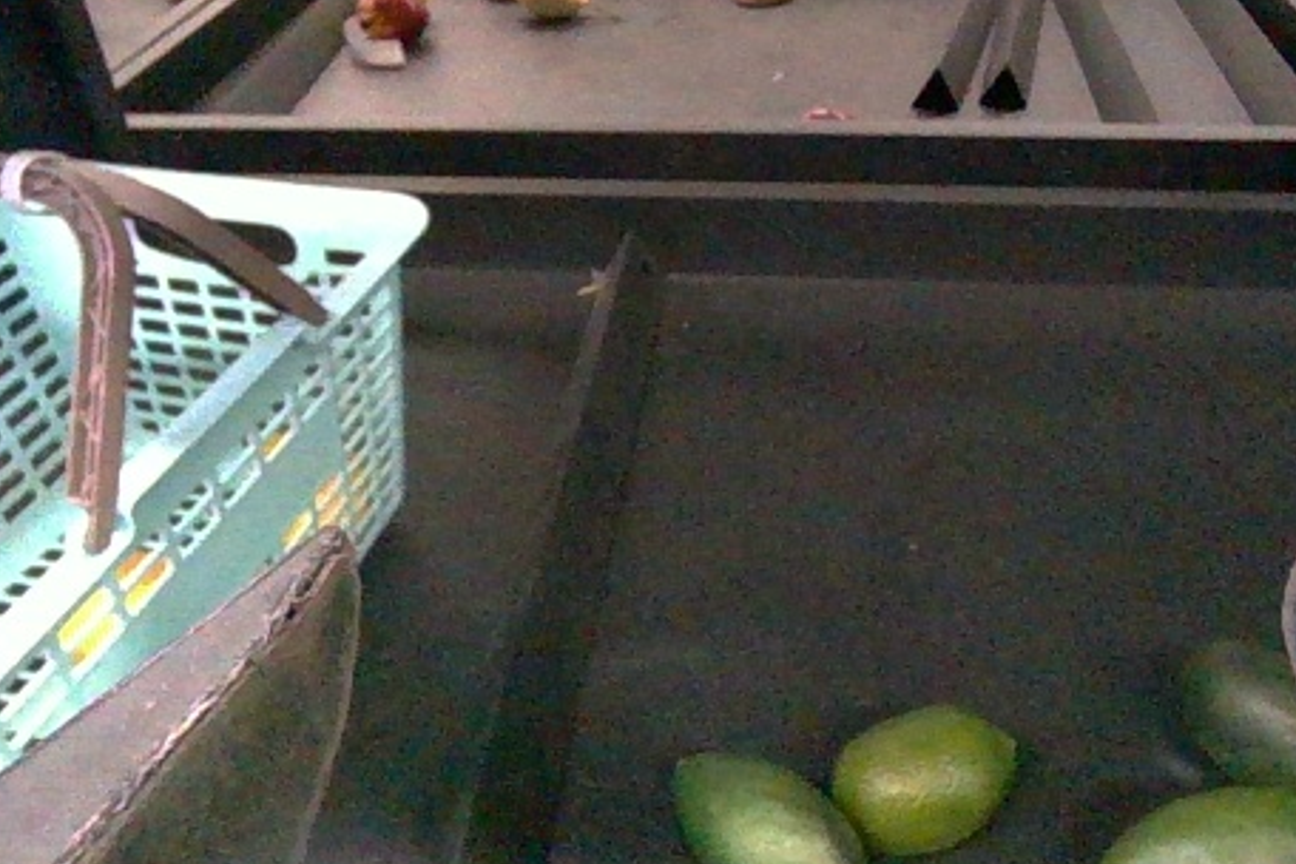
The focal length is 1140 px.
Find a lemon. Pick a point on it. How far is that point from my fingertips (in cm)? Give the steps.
Where the fingertips would meet: pixel (817, 577), depth: about 10.0 cm
Lemon: pixel (927, 777), depth: about 48.6 cm
Forward = object depth - fingertip depth = 48.6 - 10.0 = 38.6 cm
Right of the fingertips: about 7.8 cm
Down from the fingertips: about 17.3 cm
Total distance = sqrt(forward^2 + right^2 + down^2) = sqrt(38.6^2 + 7.8^2 + 17.3^2) = 43.0 cm
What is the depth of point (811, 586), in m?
0.636
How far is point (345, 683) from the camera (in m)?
0.096
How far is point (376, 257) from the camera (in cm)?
56.6
